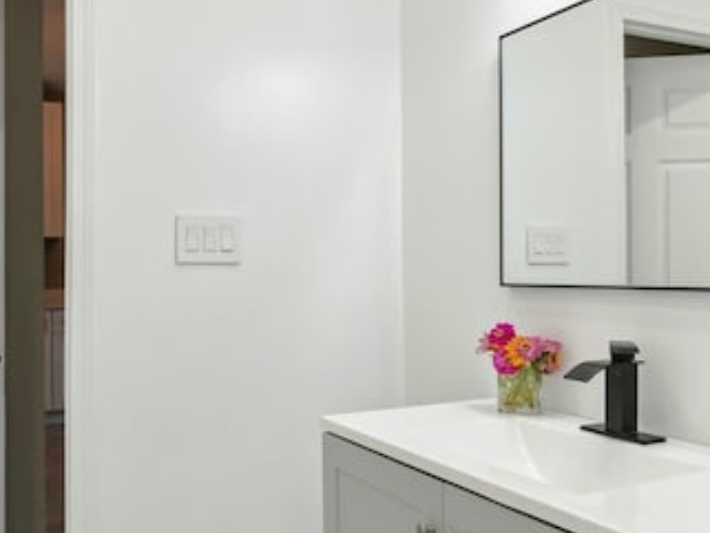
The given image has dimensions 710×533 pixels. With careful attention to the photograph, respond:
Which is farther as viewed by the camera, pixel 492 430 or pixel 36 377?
pixel 36 377

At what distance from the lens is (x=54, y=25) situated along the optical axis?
452 cm

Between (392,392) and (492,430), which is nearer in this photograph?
(492,430)

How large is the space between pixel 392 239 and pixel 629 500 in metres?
1.32

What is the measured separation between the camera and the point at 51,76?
18.0 ft

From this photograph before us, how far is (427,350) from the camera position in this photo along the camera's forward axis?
2187mm

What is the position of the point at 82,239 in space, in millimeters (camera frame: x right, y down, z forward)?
(-634, -59, 1850)

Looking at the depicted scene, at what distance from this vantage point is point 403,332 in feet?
7.51

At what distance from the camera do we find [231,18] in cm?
205

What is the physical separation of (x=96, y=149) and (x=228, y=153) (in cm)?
33

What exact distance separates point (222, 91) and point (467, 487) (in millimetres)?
1251

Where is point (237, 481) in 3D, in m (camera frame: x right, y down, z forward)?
(-0.31, 0.56, 2.03)

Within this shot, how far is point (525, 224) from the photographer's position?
1.83 metres

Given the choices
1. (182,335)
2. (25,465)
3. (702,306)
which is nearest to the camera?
(702,306)

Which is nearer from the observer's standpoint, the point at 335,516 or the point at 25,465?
the point at 335,516

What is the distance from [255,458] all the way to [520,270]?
2.76 feet

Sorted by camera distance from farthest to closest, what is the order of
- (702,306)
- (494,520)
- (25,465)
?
(25,465) → (702,306) → (494,520)

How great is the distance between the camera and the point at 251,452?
2.05m

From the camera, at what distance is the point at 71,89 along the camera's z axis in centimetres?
186

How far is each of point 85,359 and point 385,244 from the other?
0.88 m

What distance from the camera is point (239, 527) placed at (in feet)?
6.64

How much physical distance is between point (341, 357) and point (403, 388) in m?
0.22

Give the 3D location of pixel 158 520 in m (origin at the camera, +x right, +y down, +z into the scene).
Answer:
(-0.49, 0.63, 1.92)
